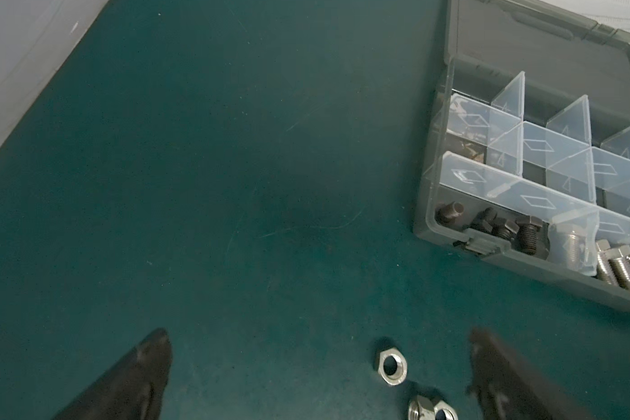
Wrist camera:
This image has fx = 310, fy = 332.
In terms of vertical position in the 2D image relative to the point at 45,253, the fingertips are further down.
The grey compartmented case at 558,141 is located 33.5cm from the end effector's fingertips.
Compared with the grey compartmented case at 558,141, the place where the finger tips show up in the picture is lower.
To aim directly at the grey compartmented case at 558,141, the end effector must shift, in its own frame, down.
